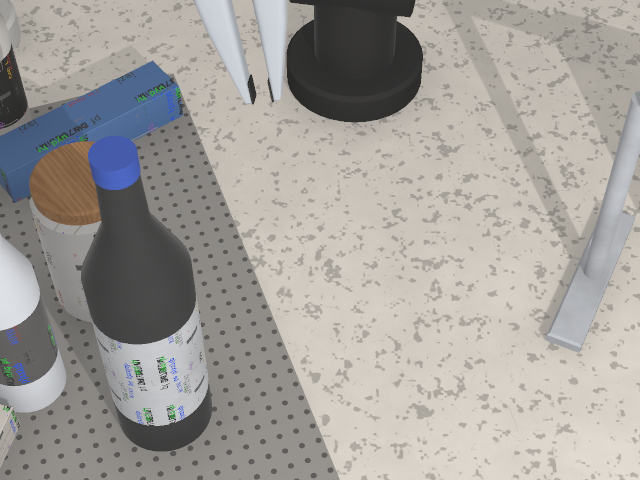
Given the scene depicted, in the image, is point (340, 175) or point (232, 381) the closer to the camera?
point (232, 381)

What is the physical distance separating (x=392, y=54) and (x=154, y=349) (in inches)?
18.36

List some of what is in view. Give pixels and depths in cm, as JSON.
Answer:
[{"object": "box", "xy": [92, 121], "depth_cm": 109.5}]

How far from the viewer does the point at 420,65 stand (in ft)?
3.799

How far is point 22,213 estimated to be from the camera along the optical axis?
42.35 inches

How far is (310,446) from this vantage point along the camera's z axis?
0.919 meters

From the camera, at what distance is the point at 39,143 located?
1.077 m

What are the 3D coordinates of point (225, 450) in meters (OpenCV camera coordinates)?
(-0.075, 0.167, 0.918)

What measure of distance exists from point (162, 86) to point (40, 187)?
255 millimetres

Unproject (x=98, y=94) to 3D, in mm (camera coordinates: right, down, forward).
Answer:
(-214, -140, 1118)

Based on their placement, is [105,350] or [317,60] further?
[317,60]

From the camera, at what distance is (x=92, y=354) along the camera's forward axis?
97.6cm

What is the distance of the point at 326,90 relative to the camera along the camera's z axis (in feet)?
3.712

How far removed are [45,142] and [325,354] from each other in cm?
33.5

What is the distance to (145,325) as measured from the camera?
78.5 cm

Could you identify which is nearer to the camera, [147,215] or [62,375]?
[147,215]

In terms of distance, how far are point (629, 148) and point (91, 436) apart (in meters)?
0.478

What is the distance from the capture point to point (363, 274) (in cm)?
103.1
